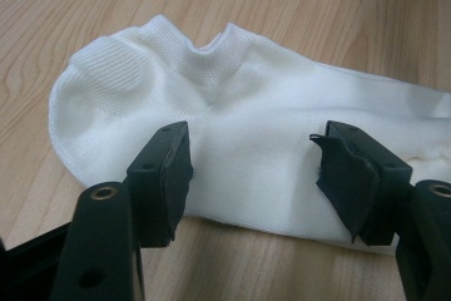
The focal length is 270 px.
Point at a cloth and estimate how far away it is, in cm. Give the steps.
Pixel: (256, 97)
Edge pixels: (262, 229), (300, 57)
Size in the image = sqrt((300 - 262)**2 + (229 - 57)**2) = 176 px
Physical size ~ 7.3 cm
Depth = focal length * physical size / size in the image = 270 * 7.3 / 176 = 11.2 cm
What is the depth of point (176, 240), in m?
0.098
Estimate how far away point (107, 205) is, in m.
0.063
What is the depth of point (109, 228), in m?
0.057
